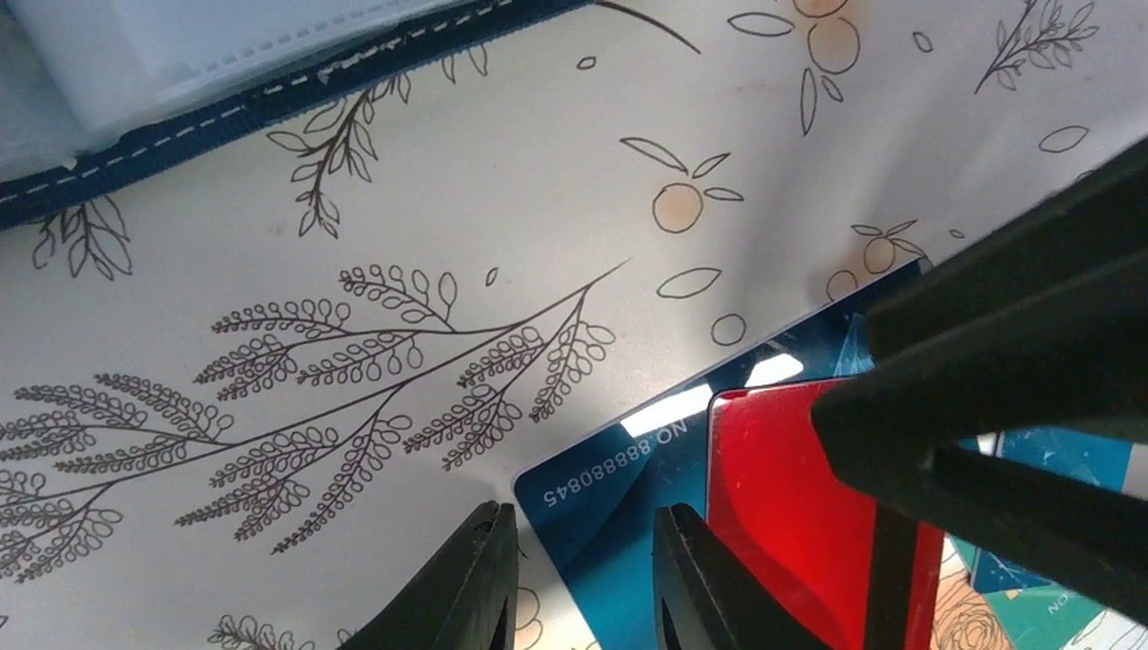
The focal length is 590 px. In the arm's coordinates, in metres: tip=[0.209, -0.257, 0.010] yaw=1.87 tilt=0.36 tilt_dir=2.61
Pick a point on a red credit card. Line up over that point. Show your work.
Red credit card: pixel (791, 520)
Going straight down, the gripper lands at: (579, 519)
Error right in the image ≈ 0.042 m
Error up in the image ≈ -0.008 m
Image right, in the arm's axes = (cos(yaw), sin(yaw)) = (cos(1.87), sin(1.87)) = (-0.295, 0.956)
Image up, in the arm's axes = (-sin(yaw), cos(yaw)) = (-0.956, -0.295)
Move = error right × image right + error up × image up = 0.042 × (-0.295, 0.956) + (-0.008) × (-0.956, -0.295) = (-0.005, 0.043) m
Goal = tip + move = (0.209, -0.257) + (-0.005, 0.043) = (0.204, -0.214) m
Distance to move = √((-0.005)² + 0.043²) = 0.043 m
Lined up to begin with (within 0.02 m)? 0.043 ≥ 0.02, so no
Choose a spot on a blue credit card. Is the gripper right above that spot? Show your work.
Blue credit card: pixel (592, 494)
Going straight down, the gripper lands at: (579, 519)
Error right in the image ≈ 0.002 m
Error up in the image ≈ 0.004 m
Image right, in the arm's axes = (cos(yaw), sin(yaw)) = (cos(1.87), sin(1.87)) = (-0.295, 0.956)
Image up, in the arm's axes = (-sin(yaw), cos(yaw)) = (-0.956, -0.295)
Move = error right × image right + error up × image up = 0.002 × (-0.295, 0.956) + 0.004 × (-0.956, -0.295) = (-0.004, 0.001) m
Goal = tip + move = (0.209, -0.257) + (-0.004, 0.001) = (0.205, -0.256) m
Distance to move = √((-0.004)² + 0.001²) = 0.004 m
Lined up (within 0.02 m)? 0.004 < 0.02, so yes
